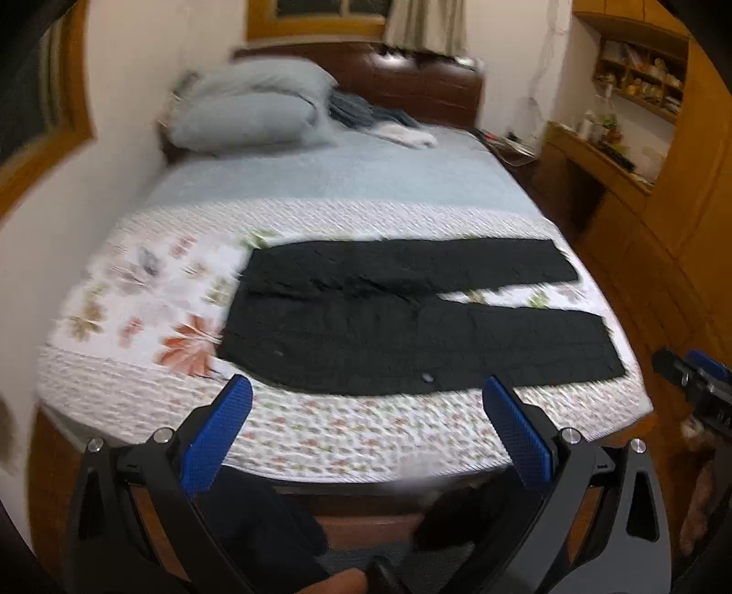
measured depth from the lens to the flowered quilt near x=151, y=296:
54.2 cm
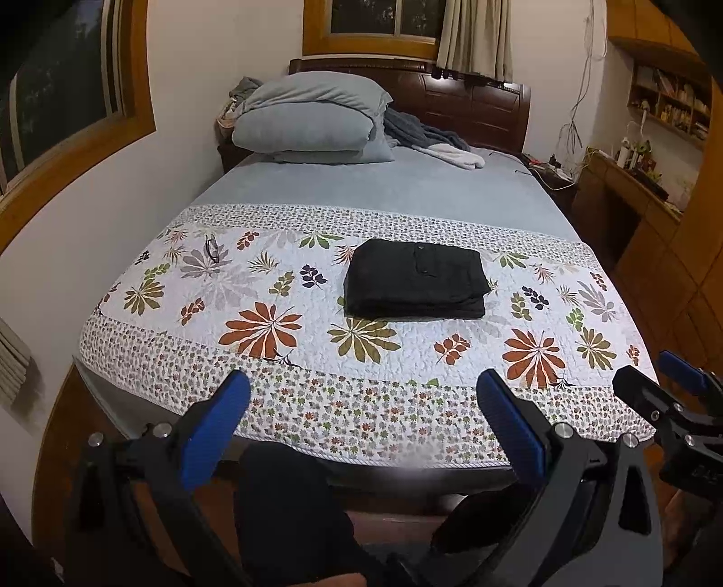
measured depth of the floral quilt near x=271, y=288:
66.2 cm
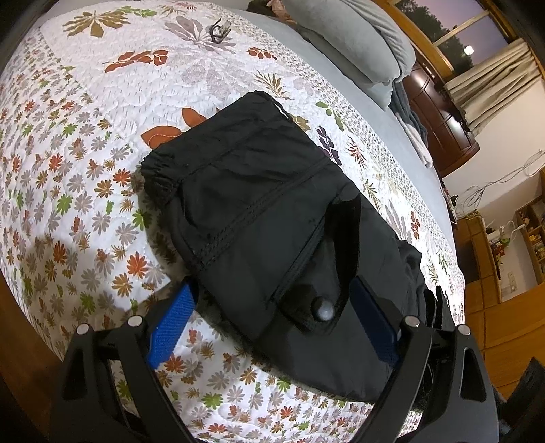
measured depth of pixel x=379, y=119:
74.8 cm
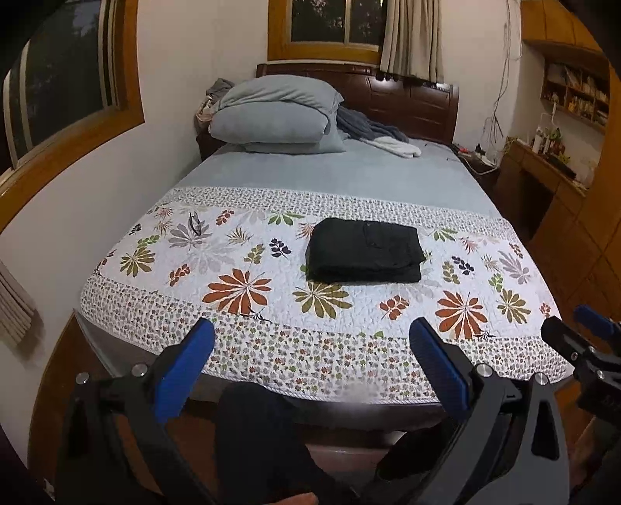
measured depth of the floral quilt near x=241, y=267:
66.3 cm
